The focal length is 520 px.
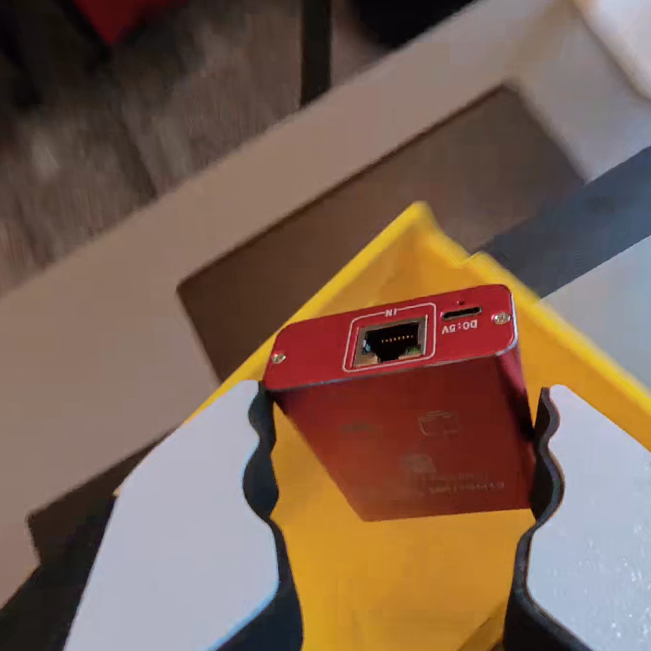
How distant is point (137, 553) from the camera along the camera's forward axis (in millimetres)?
78

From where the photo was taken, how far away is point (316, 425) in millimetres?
126

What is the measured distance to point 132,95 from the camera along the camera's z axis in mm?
1526

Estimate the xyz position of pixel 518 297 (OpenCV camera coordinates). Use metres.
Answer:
(0.075, -0.009, 0.198)

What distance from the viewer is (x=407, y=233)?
0.733ft

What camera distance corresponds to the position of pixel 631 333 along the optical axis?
274 millimetres

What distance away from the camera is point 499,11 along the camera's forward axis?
0.377 meters

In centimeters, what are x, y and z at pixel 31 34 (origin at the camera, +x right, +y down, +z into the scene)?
(-75.2, -72.6, 170.2)

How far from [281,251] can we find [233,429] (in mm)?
261

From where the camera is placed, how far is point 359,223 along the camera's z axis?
0.351 metres

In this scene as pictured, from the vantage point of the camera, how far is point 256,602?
2.65 inches

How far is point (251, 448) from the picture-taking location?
0.333ft

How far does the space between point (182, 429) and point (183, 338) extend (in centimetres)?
25.5

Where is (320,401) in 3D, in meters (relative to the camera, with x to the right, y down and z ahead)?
(-0.001, 0.019, 0.120)
